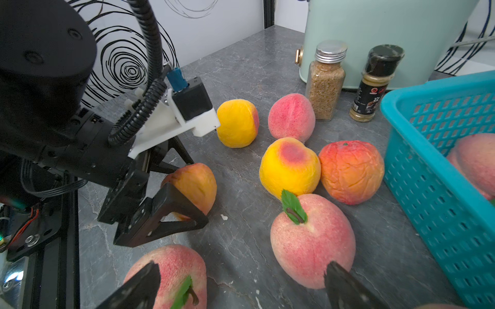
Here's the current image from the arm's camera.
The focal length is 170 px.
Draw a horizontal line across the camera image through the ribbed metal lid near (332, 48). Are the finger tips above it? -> no
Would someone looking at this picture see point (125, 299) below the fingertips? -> yes
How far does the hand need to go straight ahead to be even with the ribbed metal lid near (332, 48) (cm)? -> 22.2 centimeters
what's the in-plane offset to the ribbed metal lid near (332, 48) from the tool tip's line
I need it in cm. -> right by 12.7 centimeters, up by 10.3 centimeters
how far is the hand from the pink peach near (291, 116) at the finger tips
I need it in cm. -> 19.9 centimeters
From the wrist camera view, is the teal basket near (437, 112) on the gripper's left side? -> no
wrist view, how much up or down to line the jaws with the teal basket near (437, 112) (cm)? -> up by 3.9 centimeters
